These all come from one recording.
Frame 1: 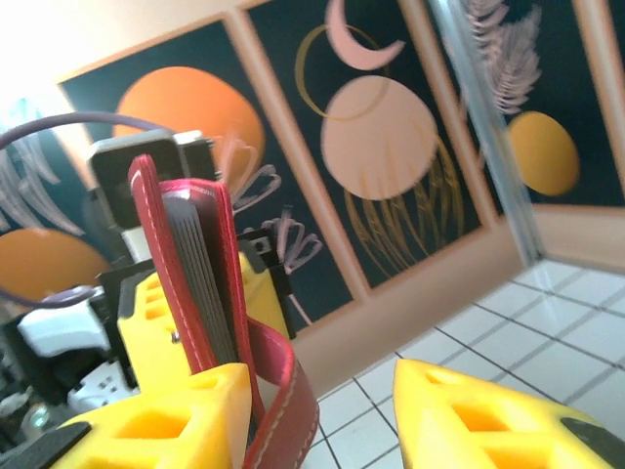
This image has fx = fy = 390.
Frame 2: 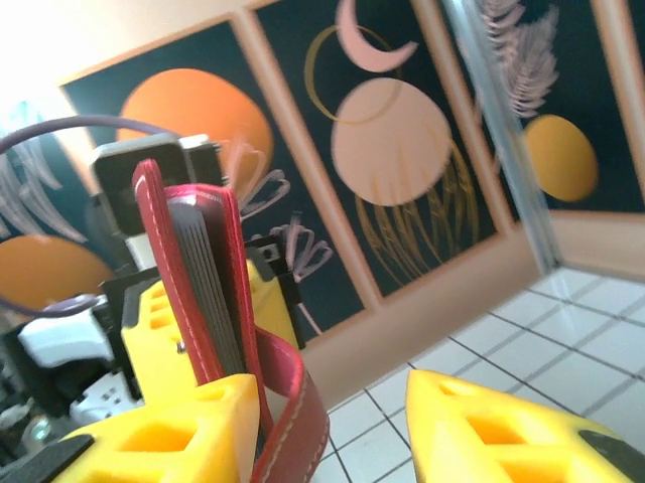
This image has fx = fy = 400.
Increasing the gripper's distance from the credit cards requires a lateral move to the right.
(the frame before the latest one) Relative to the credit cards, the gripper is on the right.
